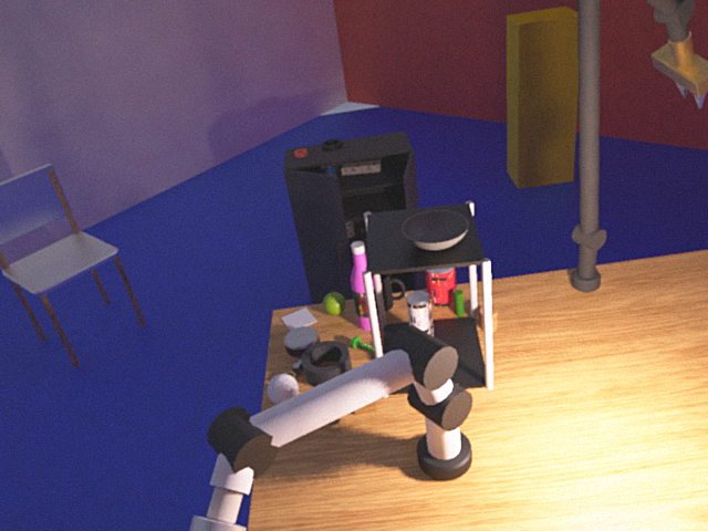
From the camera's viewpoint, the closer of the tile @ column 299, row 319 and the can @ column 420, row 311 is the can.
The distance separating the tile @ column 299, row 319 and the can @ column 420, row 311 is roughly 0.4 meters.
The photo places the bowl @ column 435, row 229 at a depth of 1.2 meters.
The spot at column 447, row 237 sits 1.2 meters from the camera.
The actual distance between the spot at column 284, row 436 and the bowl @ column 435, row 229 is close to 0.5 meters.
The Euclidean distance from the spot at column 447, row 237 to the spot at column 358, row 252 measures 0.3 meters.
